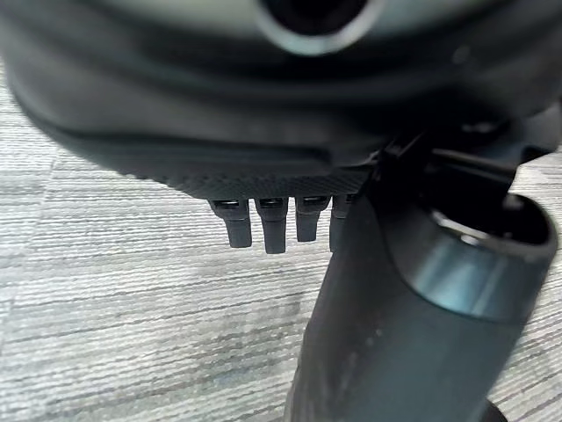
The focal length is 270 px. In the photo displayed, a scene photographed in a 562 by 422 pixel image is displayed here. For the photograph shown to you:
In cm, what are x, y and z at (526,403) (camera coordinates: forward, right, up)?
(23.9, 21.2, -16.5)

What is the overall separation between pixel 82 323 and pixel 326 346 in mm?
228

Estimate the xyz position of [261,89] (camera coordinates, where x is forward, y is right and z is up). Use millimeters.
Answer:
(45, -5, 22)

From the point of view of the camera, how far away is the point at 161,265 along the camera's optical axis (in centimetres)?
25.1

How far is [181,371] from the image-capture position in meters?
0.205

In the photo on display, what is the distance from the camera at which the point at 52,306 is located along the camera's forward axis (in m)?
0.211

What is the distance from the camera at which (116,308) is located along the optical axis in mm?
222

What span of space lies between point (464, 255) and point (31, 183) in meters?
0.379

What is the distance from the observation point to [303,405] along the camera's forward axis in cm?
7.9

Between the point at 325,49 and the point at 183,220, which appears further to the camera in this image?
the point at 183,220

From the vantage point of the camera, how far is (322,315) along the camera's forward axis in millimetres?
76

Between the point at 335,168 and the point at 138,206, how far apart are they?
280 mm

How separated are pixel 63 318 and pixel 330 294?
239mm

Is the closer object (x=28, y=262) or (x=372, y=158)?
(x=372, y=158)

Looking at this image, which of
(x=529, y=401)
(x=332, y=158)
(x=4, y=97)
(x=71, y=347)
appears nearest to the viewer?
(x=332, y=158)

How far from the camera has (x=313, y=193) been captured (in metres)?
0.096

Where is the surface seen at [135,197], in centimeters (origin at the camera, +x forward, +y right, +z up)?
(29.1, -17.2, 2.7)

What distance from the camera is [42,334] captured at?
19.9cm

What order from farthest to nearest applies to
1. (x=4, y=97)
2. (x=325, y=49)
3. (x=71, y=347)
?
(x=4, y=97) > (x=71, y=347) > (x=325, y=49)

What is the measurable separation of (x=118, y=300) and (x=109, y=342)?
0.111 ft

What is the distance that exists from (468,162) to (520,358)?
0.316 metres

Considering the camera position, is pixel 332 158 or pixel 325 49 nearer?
pixel 325 49

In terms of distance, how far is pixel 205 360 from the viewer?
213 mm
